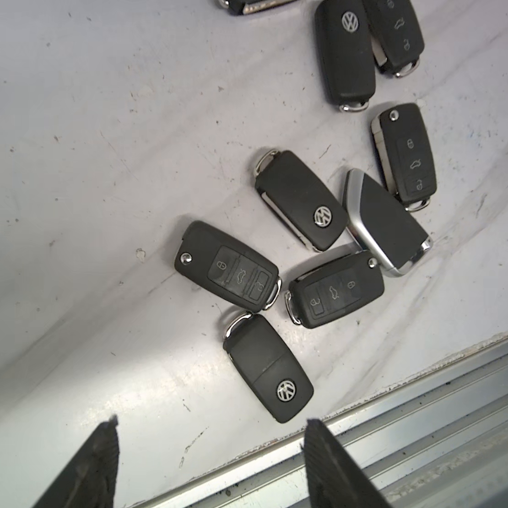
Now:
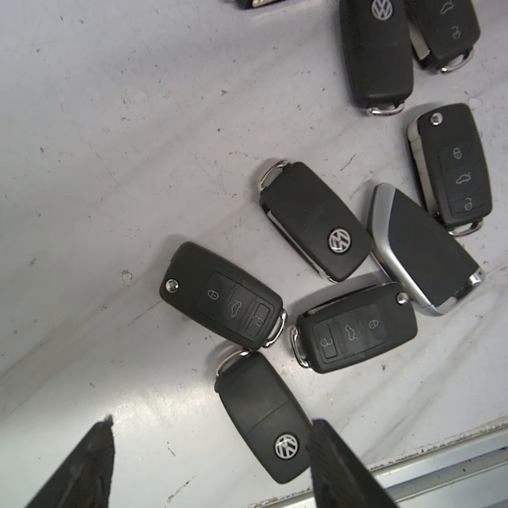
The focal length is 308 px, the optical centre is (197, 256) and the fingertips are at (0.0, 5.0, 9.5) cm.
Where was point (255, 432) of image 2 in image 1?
[260, 381]
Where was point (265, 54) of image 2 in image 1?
[254, 56]
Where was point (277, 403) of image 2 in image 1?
[277, 356]
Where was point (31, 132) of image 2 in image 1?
[45, 121]
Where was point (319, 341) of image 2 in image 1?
[309, 301]
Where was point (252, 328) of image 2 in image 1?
[254, 293]
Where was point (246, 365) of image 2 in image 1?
[250, 326]
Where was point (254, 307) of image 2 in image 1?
[256, 274]
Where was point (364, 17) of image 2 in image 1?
[336, 28]
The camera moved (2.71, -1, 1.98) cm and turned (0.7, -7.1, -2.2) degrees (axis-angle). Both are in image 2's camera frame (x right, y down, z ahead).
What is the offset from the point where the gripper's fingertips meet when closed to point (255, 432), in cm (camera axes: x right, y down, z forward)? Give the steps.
In image 1: (260, 381)
Lens distortion: small
With the camera's turn undone = (260, 381) rotated by (-0.7, 7.1, 2.2) degrees = (296, 393)
Shift in x = 296 - 255 = 41 px
Pixels from centre = 296 - 197 = 99 px
Depth = (focal length * move right - pixels from centre * move ahead) / shift = (308 * 2.71 - 99 * 1.98) / 41 = (834.68 - 196.02) / 41 = 638.66 / 41 = 15.6 cm
Right of the camera ≈ 2.9 cm
Down from the camera ≈ 8.3 cm
Offset = (right, down, depth) - fingertips = (2.9, 8.3, 15.6) - (0.0, 5.0, 9.5) = (2.9, 3.3, 6.1) cm
Between the fingers? no
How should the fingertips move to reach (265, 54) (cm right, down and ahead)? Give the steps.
In image 1: (254, 56)
Lens distortion: small
With the camera's turn undone = (254, 56) rotated by (-0.7, 7.1, 2.2) degrees = (302, 58)
Shift in x = 302 - 265 = 37 px
Pixels from centre = 302 - 197 = 105 px
Depth = (focal length * move right - pixels from centre * move ahead) / shift = (308 * 2.71 - 105 * 1.98) / 37 = (834.68 - 207.9) / 37 = 626.78 / 37 = 16.9 cm
Right of the camera ≈ 3.7 cm
Down from the camera ≈ -10.4 cm
Offset = (right, down, depth) - fingertips = (3.7, -10.4, 16.9) - (0.0, 5.0, 9.5) = (3.7, -15.4, 7.4) cm
Between the fingers? no
